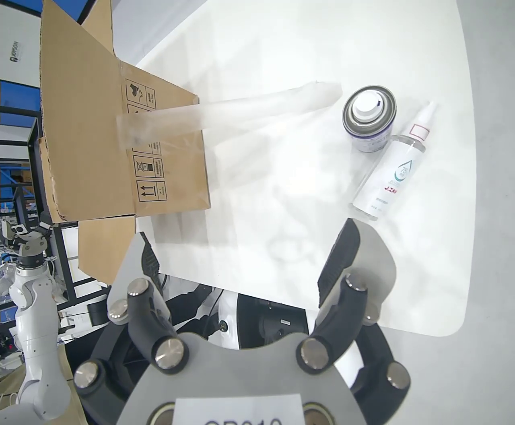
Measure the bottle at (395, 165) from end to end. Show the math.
Actual size ~ 15.1 cm
Opposite edges: (365, 213), (435, 103)
Size in the image = sqrt((435 - 365)**2 + (213 - 103)**2) = 130 px
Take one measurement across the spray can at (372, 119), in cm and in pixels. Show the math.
Actual size ~ 4.5 cm
Opposite edges: (342, 111), (392, 124)
Size in the image = sqrt((392 - 342)**2 + (124 - 111)**2) = 52 px
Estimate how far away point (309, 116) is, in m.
0.287
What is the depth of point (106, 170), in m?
0.224
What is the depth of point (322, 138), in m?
0.281
